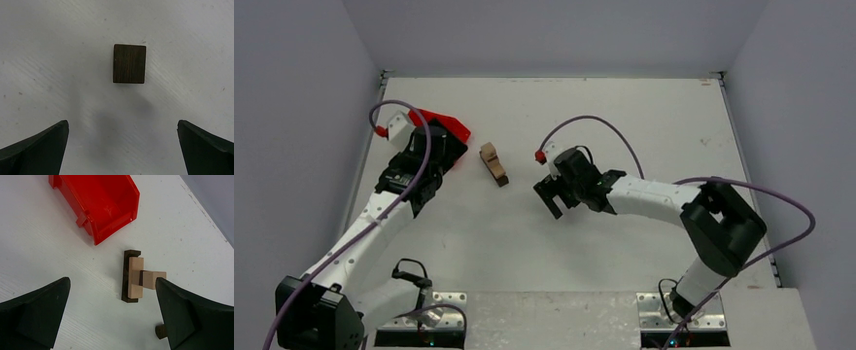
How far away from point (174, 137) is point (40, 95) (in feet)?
0.477

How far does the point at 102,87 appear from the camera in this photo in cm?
18.5

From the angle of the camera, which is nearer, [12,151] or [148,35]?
[12,151]

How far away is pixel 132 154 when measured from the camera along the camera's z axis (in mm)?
195

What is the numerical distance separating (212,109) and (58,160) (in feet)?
0.528

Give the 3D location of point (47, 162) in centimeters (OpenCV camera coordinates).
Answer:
(-4.1, 4.4, 10.6)

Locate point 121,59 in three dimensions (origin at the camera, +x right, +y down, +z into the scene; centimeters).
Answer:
(0.4, -2.5, 16.8)

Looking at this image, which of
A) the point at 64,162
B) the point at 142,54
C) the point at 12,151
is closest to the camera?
the point at 12,151

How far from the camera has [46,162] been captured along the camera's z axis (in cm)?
10.6

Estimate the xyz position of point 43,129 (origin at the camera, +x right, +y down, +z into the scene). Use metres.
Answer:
(-0.075, 0.043, 0.187)

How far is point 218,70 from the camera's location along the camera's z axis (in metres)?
0.187

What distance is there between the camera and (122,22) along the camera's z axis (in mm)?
178

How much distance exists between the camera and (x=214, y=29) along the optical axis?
0.182 metres

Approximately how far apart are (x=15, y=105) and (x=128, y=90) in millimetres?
113

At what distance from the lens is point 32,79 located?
7.12 inches

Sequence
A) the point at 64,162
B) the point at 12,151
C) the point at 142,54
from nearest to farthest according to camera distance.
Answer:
the point at 12,151 → the point at 142,54 → the point at 64,162

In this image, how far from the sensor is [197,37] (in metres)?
0.182

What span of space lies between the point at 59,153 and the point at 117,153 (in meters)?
0.083

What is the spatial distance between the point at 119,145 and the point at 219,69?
5.24 inches

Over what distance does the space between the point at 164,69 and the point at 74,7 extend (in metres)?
0.104

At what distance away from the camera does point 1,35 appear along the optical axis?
174 mm

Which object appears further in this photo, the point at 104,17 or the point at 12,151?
the point at 104,17
